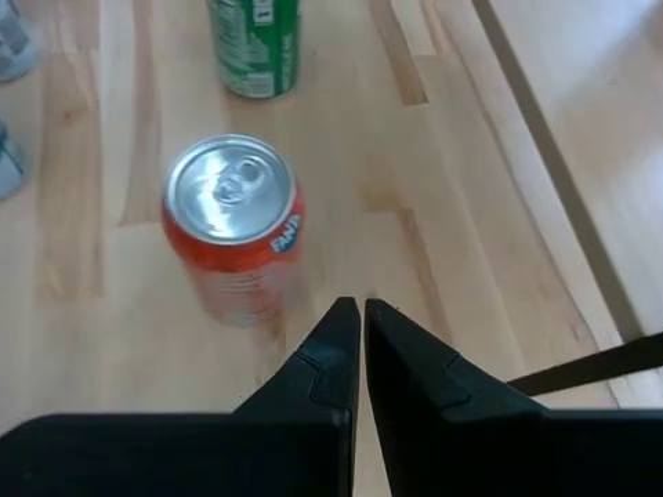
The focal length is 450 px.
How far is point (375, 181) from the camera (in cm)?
34.4
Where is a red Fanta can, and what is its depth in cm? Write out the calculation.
Pixel: (234, 220)
Endpoints: (162, 218), (298, 240)
Apparent size = √((298 − 162)² + (240 − 218)²) = 138 px
True size ≈ 5.9 cm
Distance = focal length × true size ÷ apparent size = 450 × 5.9 ÷ 138 = 19.2 cm
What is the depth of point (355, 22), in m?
0.411
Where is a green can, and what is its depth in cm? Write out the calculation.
Pixel: (256, 40)
Endpoints: (214, 49), (299, 49)
Apparent size = 299 − 214 = 85 px
True size ≈ 6.0 cm
Distance = focal length × true size ÷ apparent size = 450 × 6.0 ÷ 85 = 31.8 cm
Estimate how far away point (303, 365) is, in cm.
7.1
